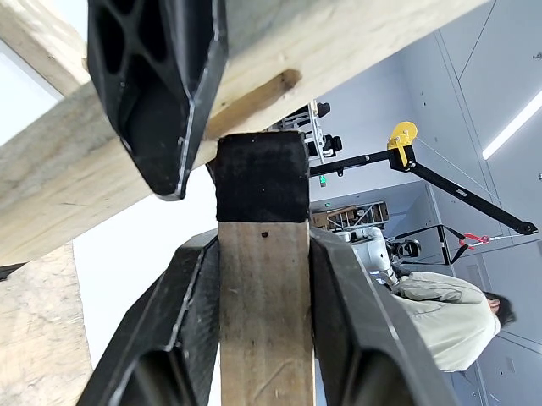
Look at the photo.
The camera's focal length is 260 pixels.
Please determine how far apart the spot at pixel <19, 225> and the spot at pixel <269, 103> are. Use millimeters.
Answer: approx. 93 millimeters
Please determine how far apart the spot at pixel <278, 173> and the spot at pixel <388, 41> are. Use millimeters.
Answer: approx. 46 millimeters
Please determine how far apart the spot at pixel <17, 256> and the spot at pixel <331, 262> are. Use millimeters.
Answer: approx. 130 millimeters
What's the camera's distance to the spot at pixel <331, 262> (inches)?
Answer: approx. 2.6 inches
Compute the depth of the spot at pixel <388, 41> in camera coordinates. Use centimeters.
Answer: approx. 6.9 centimeters
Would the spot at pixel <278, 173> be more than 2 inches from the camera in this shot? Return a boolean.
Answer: true
